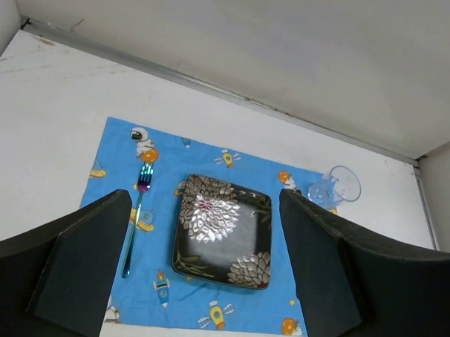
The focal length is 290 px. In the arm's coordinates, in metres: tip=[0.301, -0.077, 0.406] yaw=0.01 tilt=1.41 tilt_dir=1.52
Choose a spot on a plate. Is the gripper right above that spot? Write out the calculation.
Plate: pixel (223, 231)
Going straight down, the gripper lands at: (125, 283)
Error right in the image ≈ 0.168 m
Error up in the image ≈ 0.100 m
Image right, in the arm's axes = (cos(yaw), sin(yaw)) = (cos(0.01), sin(0.01)) = (1.000, 0.010)
Image up, in the arm's axes = (-sin(yaw), cos(yaw)) = (-0.010, 1.000)
Move = error right × image right + error up × image up = 0.168 × (1.000, 0.010) + 0.100 × (-0.010, 1.000) = (0.167, 0.102) m
Goal = tip + move = (0.301, -0.077) + (0.167, 0.102) = (0.468, 0.025) m
Length of the move = √(0.167² + 0.102²) = 0.196 m
Lined up (within 0.02 m)? 0.196 ≥ 0.02, so no
